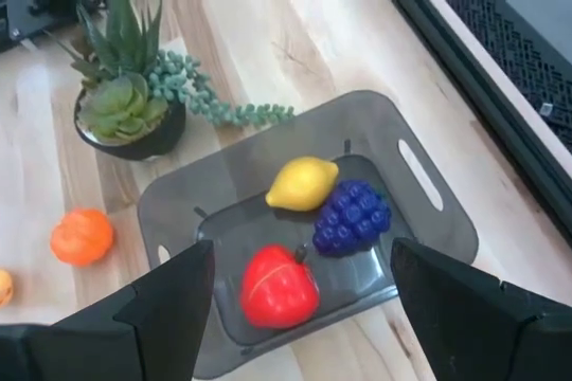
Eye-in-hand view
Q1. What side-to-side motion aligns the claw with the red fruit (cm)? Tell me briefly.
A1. Just about 0.4 cm left.

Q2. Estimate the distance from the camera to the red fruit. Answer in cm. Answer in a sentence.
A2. It's about 23.4 cm away.

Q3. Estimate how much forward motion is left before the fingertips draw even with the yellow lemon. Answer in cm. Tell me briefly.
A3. 15.9 cm more.

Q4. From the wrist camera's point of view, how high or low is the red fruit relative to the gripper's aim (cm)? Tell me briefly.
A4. 9.2 cm down.

